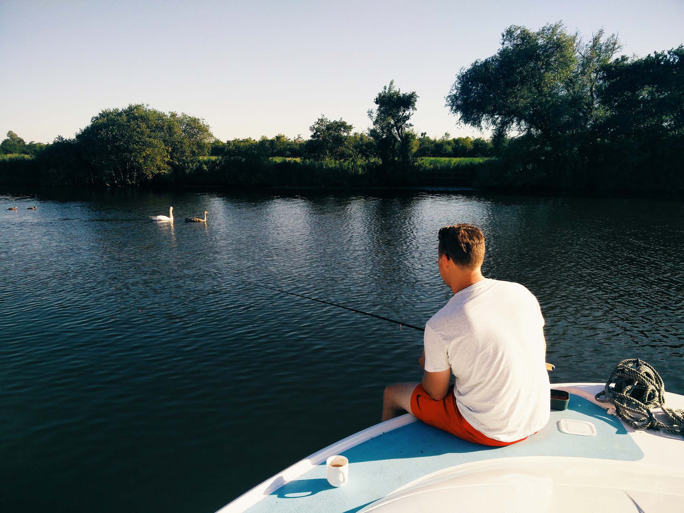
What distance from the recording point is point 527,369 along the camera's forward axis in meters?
3.05

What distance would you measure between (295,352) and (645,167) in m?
45.0

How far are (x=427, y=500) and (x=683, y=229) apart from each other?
967 inches

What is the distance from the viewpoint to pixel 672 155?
39.8 metres

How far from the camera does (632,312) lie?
10.5 meters

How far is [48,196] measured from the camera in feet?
150

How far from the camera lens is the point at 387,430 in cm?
373

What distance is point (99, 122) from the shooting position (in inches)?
2443

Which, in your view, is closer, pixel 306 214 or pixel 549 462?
pixel 549 462

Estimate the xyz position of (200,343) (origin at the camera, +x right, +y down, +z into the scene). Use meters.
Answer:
(-2.78, 1.70, 8.84)

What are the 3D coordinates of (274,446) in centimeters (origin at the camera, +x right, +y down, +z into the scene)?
(-86, 241, 571)

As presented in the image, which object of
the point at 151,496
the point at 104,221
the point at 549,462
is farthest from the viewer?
the point at 104,221

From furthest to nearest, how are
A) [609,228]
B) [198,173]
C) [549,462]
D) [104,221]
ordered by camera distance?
[198,173] > [104,221] > [609,228] > [549,462]

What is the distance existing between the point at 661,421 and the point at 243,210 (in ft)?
103

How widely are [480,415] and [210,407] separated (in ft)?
15.1

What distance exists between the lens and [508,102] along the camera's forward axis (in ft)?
147

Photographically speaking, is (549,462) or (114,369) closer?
(549,462)

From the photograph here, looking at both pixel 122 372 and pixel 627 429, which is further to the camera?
pixel 122 372

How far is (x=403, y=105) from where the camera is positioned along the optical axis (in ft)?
181

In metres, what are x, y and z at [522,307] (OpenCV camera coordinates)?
(1.23, 0.35, 3.07)

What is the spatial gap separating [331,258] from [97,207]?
26584mm

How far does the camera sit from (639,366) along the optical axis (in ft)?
13.2

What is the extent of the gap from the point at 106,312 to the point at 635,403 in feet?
34.8
